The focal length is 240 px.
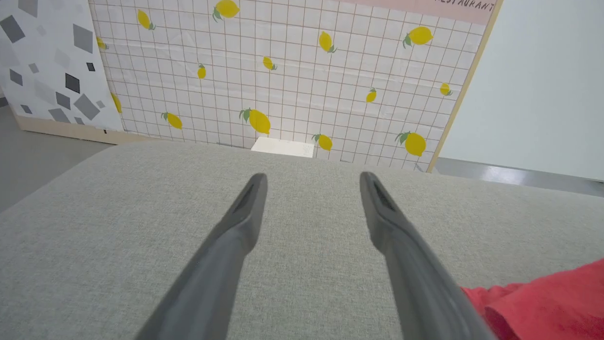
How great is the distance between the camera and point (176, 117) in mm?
937

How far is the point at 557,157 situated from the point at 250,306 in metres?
1.494

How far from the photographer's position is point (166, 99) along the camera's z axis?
2.945ft

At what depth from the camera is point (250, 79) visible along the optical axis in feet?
2.690

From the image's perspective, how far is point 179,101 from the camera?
0.896 m

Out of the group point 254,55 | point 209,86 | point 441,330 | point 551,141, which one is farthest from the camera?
point 551,141

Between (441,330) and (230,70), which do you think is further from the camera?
(230,70)

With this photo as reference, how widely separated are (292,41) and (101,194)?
668 millimetres

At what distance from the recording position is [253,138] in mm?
950

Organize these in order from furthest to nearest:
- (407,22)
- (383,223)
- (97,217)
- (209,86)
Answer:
(209,86)
(407,22)
(97,217)
(383,223)

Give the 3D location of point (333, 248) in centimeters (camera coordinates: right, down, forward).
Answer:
(3.2, 8.0, 24.2)

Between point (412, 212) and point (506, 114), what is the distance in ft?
3.319

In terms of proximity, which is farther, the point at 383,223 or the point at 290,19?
the point at 290,19

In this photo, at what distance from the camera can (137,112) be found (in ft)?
3.091

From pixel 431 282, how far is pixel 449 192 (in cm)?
35.0

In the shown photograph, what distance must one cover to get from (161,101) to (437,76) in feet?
3.264

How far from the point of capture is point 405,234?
0.078m

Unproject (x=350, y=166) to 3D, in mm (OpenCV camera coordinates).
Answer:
(83, -6, 403)

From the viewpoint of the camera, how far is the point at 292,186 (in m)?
0.325

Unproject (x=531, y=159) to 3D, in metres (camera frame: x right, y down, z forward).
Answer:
(1.066, -0.050, 1.047)

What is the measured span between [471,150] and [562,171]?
0.488 meters

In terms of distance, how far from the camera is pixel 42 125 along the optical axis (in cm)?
104.0
